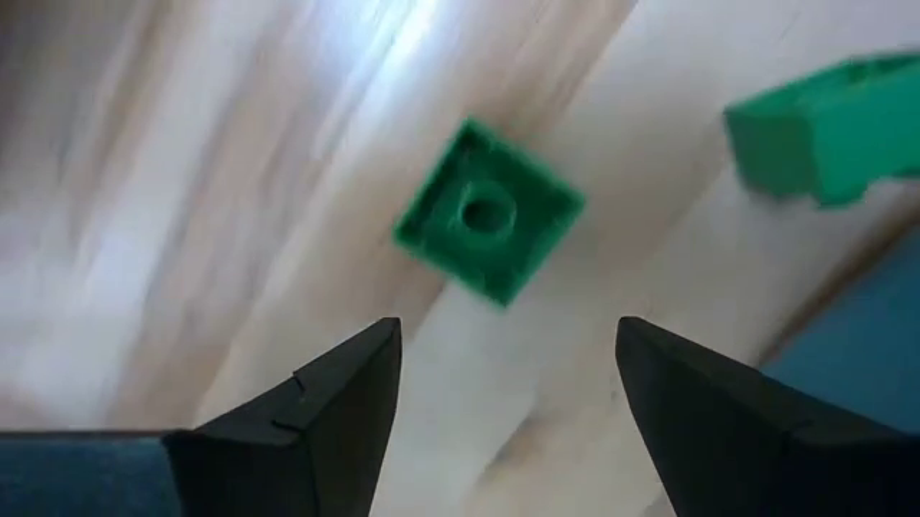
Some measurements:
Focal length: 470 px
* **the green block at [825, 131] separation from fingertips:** 0.077 m
